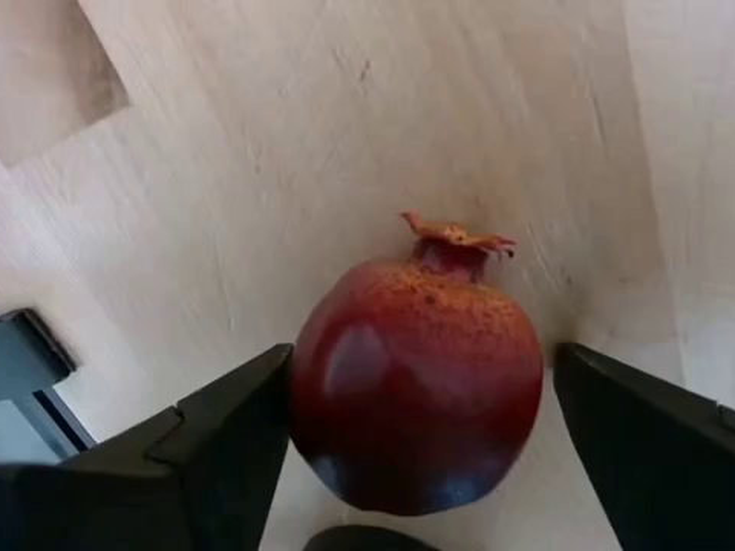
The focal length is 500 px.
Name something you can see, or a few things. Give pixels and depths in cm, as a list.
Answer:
- dark red round fruit [415,401]: 8.0 cm

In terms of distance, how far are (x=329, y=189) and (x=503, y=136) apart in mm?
37

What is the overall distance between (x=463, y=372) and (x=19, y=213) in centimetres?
13.3

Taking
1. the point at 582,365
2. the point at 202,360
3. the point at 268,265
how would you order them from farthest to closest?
the point at 202,360 → the point at 268,265 → the point at 582,365

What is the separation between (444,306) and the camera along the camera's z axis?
8.3cm

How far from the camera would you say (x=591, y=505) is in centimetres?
12.5

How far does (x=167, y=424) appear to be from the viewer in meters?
0.07

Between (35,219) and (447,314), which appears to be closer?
(447,314)

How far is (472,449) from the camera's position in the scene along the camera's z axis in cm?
8.3

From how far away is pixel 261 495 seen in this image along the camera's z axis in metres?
0.08

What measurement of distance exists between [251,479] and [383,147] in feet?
0.21

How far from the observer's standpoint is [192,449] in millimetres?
61

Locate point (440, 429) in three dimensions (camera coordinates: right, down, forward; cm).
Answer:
(1.2, 2.5, 8.1)

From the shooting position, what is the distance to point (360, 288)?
0.09 metres

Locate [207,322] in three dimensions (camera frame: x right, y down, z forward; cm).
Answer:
(-4.4, 1.3, 13.6)

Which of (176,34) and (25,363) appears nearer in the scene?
(176,34)

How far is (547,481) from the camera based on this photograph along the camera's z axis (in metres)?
0.12

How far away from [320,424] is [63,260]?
10.3 cm
